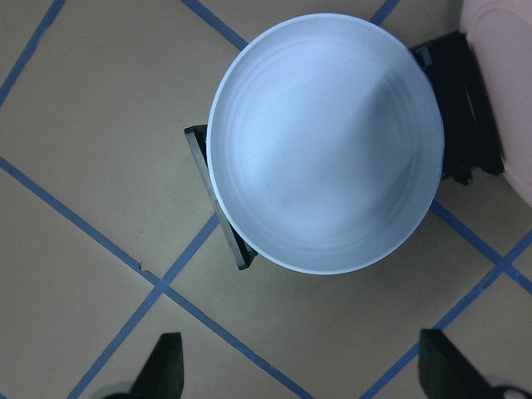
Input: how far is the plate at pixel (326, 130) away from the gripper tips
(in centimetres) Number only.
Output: 20.5
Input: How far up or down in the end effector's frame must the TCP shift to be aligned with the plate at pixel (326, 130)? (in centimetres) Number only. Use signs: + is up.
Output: 9.7
